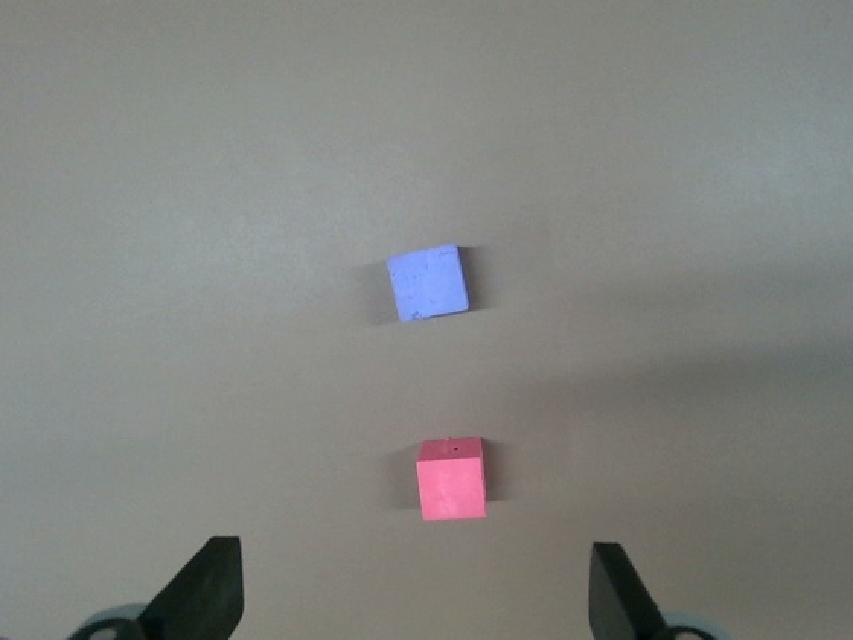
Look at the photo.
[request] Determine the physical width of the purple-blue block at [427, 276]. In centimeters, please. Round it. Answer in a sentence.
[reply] A gripper closing on the purple-blue block at [427, 276] needs an opening of about 6 cm.
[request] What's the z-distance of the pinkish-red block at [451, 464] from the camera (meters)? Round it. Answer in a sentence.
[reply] From the lens, the pinkish-red block at [451, 464] is about 0.55 m away.
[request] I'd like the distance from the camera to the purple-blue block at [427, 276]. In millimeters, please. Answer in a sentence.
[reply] Seen from the camera, the purple-blue block at [427, 276] lies at a depth of 521 mm.
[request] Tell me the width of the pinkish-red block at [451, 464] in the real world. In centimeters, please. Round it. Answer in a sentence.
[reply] The real-world width of the pinkish-red block at [451, 464] is close to 6 cm.
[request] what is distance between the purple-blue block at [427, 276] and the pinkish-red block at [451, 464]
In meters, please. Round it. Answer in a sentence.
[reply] Taking depth into account, the purple-blue block at [427, 276] and the pinkish-red block at [451, 464] are 0.17 m apart.
